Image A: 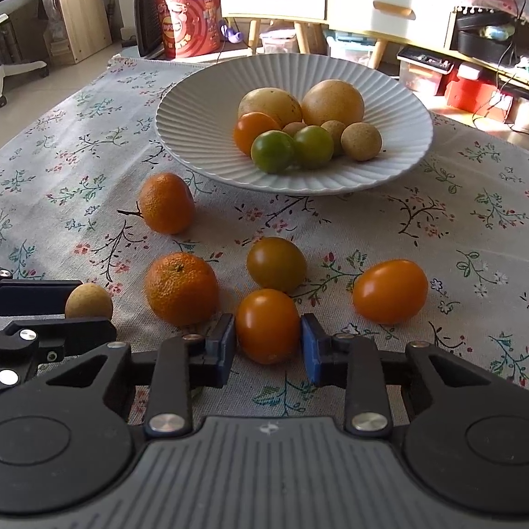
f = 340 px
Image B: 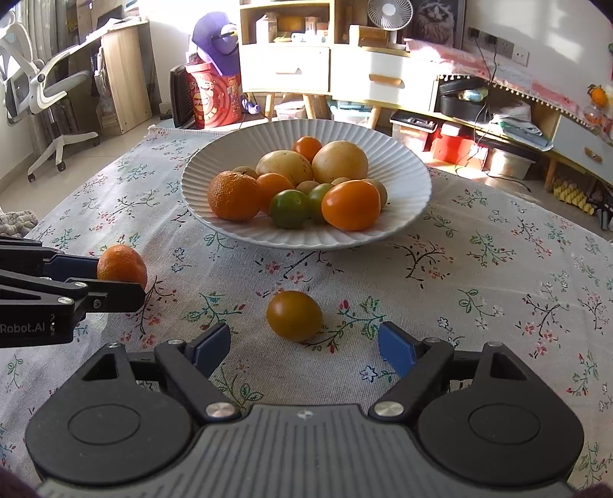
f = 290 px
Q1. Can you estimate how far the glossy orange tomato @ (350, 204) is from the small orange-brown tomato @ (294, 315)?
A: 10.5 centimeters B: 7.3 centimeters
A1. B

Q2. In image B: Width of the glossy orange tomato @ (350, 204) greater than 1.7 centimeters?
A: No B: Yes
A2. B

